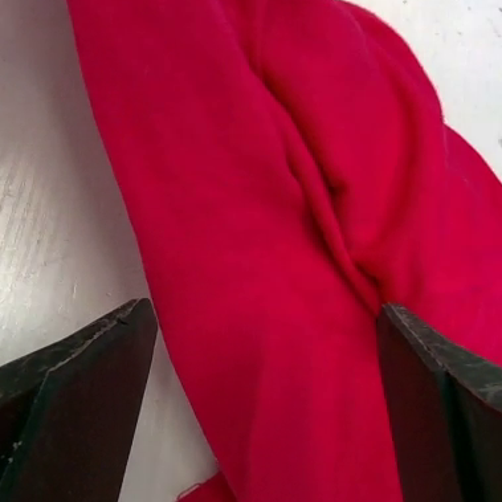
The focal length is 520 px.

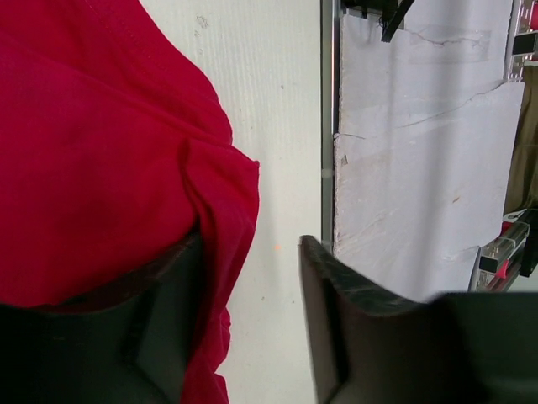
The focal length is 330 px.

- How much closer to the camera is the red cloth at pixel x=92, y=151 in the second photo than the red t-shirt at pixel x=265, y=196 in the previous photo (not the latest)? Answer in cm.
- 6.2cm
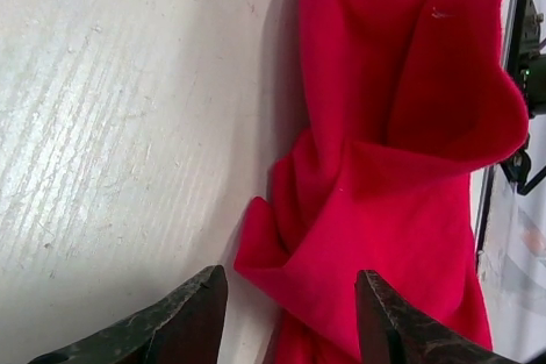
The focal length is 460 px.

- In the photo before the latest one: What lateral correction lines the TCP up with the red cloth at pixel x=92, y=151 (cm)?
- 6.3cm to the left
